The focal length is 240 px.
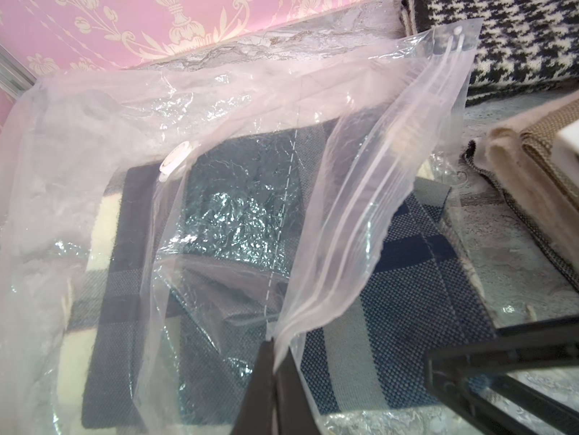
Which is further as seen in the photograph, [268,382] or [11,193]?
[11,193]

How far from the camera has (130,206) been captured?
0.282 meters

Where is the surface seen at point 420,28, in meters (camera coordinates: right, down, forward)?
(0.160, -0.217, 0.305)

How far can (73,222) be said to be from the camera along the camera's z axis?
30.1 centimetres

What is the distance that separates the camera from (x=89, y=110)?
38.8cm

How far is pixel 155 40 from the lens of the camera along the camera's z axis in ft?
1.379

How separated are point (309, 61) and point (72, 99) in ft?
1.378

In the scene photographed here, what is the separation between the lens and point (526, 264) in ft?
0.744

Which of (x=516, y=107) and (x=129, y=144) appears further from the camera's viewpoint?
(x=129, y=144)

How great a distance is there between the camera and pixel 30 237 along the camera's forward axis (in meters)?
0.300

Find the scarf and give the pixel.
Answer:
(400,301)

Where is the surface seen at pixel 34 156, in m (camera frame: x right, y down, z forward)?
(-0.410, -0.091, 0.363)

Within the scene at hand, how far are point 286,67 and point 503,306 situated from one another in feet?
1.214

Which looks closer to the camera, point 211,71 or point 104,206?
point 104,206

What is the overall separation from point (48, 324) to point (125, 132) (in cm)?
25.4

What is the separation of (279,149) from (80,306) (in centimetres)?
26.0

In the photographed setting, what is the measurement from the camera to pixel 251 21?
42.6 cm

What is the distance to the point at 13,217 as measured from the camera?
318mm
